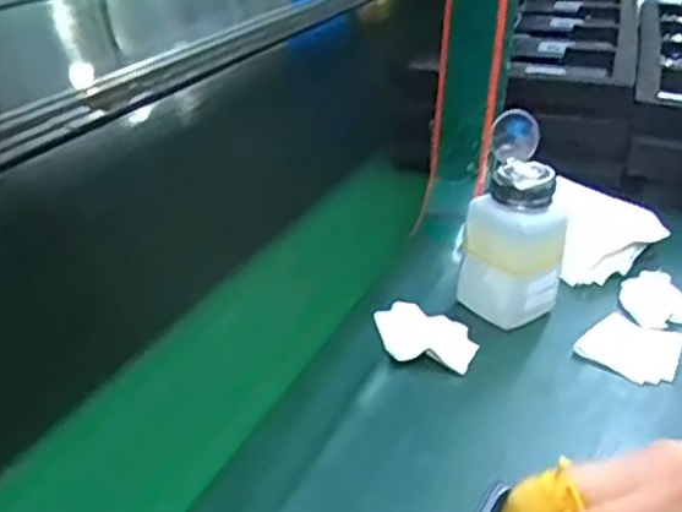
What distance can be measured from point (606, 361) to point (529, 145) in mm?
144

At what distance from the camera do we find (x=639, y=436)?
0.457m

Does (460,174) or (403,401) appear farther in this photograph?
(460,174)

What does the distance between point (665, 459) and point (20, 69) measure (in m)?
2.303

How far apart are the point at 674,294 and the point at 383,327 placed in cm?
20.6

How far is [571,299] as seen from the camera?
570 mm

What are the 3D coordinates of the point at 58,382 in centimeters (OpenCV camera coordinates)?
(-28.3, 12.7, 82.1)

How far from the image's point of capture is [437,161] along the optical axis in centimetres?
64.2

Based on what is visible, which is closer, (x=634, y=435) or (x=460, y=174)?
(x=634, y=435)

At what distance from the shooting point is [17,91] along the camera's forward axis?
2.282 meters

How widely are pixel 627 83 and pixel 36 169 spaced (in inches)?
22.98

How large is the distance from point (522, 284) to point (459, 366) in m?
0.074

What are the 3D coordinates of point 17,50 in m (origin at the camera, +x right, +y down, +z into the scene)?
(-0.867, -0.550, 2.204)

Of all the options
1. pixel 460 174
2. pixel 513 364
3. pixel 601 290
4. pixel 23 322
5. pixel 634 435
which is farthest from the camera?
pixel 23 322

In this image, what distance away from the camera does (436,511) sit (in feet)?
1.337

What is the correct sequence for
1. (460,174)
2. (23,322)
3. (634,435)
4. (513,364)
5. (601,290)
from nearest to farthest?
(634,435), (513,364), (601,290), (460,174), (23,322)

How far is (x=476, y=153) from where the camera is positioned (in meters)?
0.624

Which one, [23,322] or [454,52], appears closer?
[454,52]

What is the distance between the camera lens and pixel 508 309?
53.4 cm

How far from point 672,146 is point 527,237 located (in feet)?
0.860

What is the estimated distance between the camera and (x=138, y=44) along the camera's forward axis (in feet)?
8.495

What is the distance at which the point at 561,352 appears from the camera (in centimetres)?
51.6

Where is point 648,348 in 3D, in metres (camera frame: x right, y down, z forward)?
(0.193, 0.058, 0.509)
